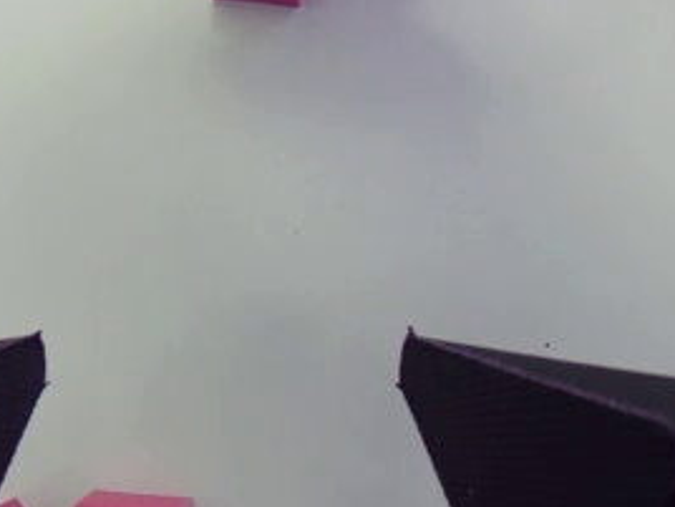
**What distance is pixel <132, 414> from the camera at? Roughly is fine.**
161 millimetres, roughly.

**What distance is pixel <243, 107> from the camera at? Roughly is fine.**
180 millimetres, roughly.

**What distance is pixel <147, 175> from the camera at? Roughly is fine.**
173 millimetres, roughly.

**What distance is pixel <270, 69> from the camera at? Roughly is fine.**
183 millimetres, roughly.

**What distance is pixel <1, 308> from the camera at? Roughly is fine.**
161 millimetres, roughly.

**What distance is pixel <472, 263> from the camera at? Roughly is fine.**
179 millimetres, roughly.

